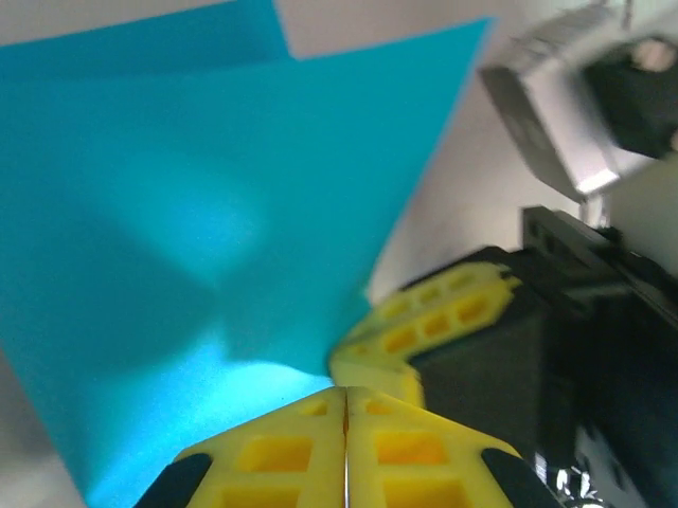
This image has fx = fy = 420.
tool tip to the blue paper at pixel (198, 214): 59 mm
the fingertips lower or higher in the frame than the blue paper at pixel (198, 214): lower
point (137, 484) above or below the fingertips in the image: below
